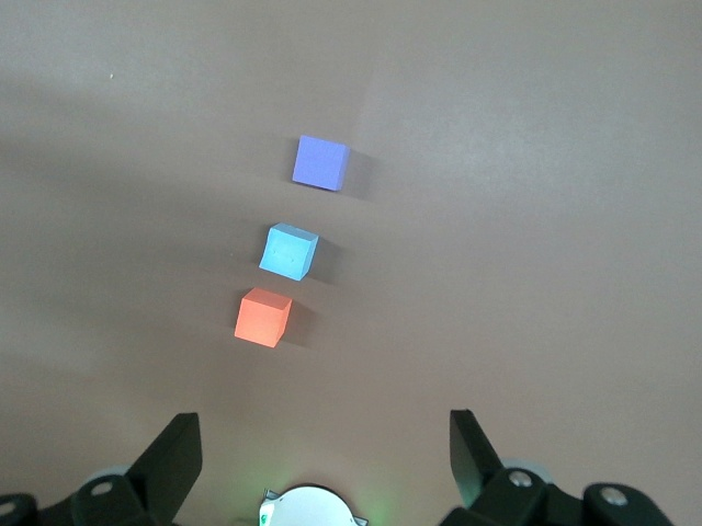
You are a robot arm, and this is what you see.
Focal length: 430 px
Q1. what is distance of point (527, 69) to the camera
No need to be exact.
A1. It's about 56 centimetres away.

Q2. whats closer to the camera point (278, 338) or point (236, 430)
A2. Point (278, 338) is nearer.

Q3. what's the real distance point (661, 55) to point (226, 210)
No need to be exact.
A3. Around 63 centimetres.

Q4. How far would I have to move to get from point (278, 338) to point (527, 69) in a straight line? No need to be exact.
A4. My estimate is 51 centimetres.

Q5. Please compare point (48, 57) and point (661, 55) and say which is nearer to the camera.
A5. That's point (661, 55).

